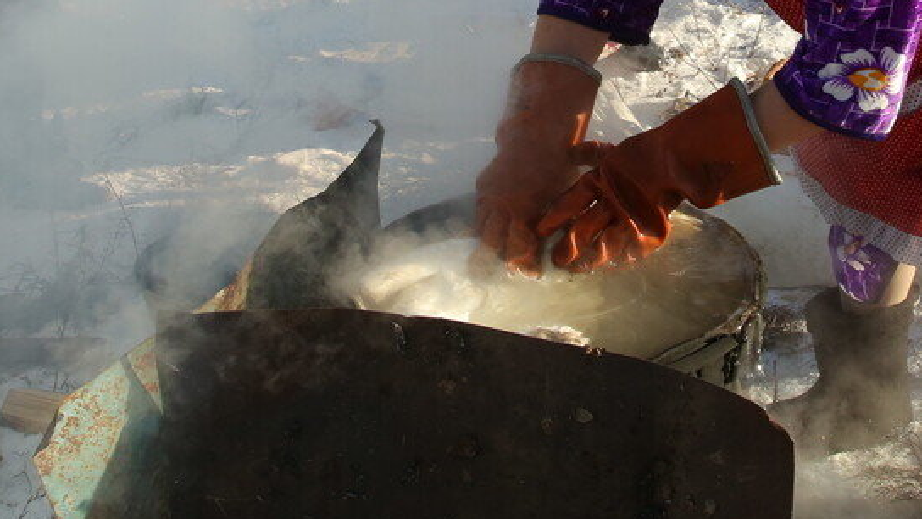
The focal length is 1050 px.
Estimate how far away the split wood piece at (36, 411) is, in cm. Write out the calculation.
Opposite edges: (0, 410), (59, 409)
Physical span ~ 17.3 cm
Span in pixels = sqrt((59 - 0)**2 + (410 - 409)**2) = 59 px
Depth = focal length * physical span / span in pixels = 1050 * 17.3 / 59 = 307.9 cm
